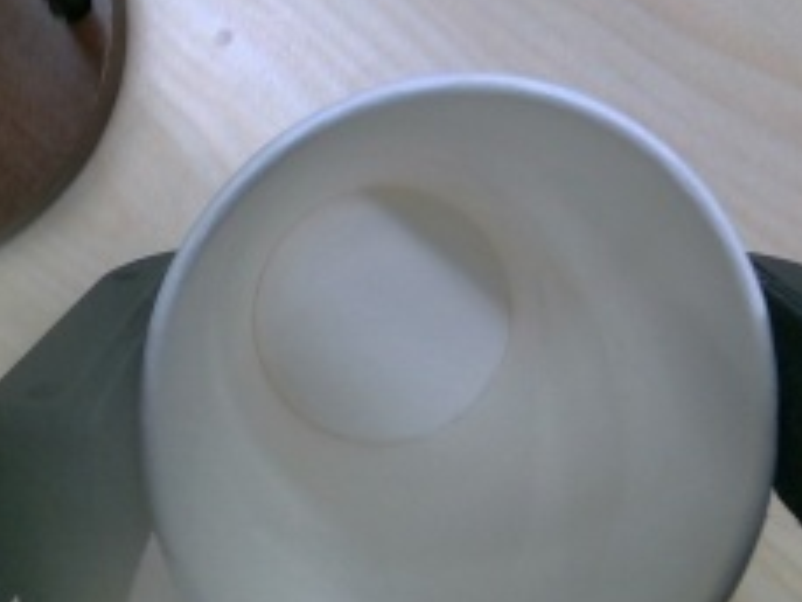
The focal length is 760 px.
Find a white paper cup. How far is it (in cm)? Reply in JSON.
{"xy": [457, 407], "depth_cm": 16.1}
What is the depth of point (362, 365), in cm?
16.0
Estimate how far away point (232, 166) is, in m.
0.162
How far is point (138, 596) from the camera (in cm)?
15.8
